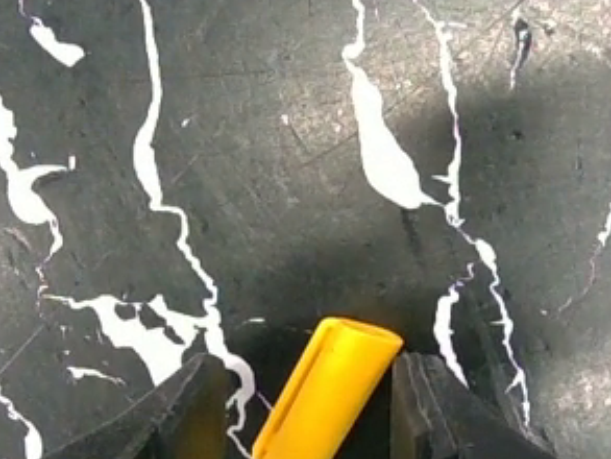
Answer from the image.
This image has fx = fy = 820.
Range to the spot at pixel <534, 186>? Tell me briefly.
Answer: Along the camera's viewing axis, the spot at pixel <534, 186> is 0.14 m out.
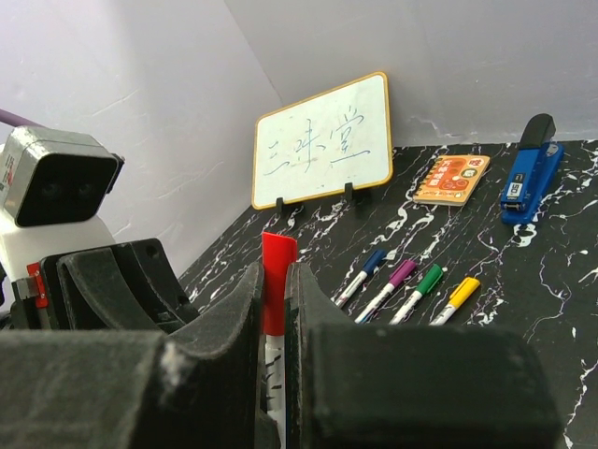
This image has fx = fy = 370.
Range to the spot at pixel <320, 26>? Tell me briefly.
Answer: Along the camera's viewing axis, the spot at pixel <320, 26> is 0.66 m out.
